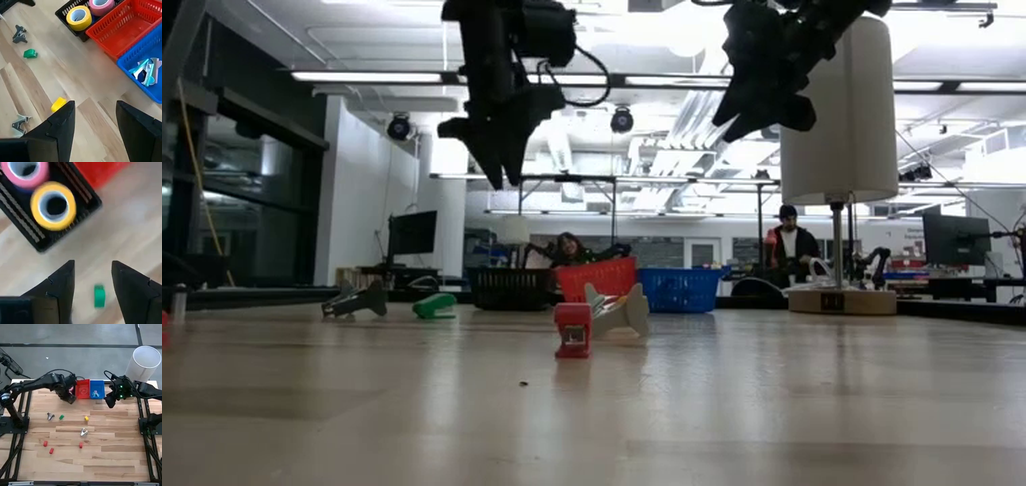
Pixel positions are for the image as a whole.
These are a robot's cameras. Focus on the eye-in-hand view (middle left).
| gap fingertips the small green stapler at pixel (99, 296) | 6.3 inches. |
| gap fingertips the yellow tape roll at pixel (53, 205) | 6.0 inches. |
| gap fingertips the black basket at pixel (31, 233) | 5.3 inches. |
